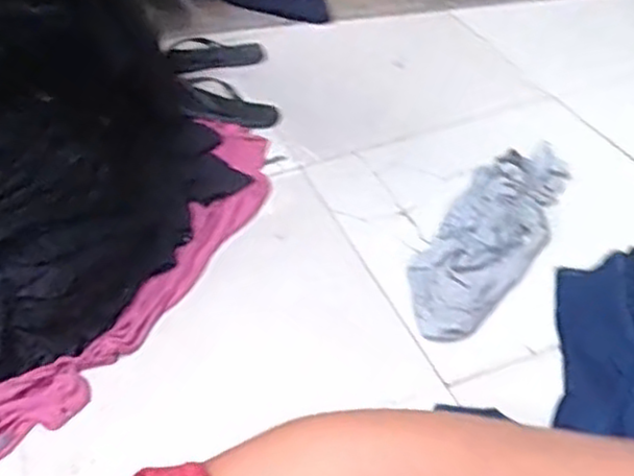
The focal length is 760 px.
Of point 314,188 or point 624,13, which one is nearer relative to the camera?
point 314,188

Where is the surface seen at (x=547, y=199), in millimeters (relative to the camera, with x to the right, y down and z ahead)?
(443, -73, 1462)

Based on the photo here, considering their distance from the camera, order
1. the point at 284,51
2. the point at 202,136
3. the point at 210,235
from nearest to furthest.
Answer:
the point at 210,235
the point at 202,136
the point at 284,51

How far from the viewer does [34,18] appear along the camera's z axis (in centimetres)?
105.3

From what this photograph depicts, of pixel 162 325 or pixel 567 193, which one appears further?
pixel 567 193

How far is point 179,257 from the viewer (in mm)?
1394

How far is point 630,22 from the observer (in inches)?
80.13

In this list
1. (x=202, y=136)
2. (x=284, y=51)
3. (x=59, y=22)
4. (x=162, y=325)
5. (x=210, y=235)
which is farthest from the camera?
(x=284, y=51)

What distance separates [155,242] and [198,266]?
11.1cm

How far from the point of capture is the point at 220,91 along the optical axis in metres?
1.813

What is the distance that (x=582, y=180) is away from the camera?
1.549 meters

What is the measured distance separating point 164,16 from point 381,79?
683 millimetres

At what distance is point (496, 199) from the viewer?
4.687ft

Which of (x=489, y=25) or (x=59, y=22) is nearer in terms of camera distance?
(x=59, y=22)

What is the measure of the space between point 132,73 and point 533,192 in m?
0.881

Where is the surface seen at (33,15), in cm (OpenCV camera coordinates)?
(-39.4, -31.0, 104.7)

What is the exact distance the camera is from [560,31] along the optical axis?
2000 mm

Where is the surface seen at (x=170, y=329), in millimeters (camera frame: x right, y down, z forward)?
(-243, 152, 1254)

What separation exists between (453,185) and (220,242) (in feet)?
1.611

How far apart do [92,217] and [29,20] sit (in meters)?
0.300

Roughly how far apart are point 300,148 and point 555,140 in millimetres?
558

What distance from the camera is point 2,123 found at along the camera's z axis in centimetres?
105.9

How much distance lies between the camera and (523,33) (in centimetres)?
200.4
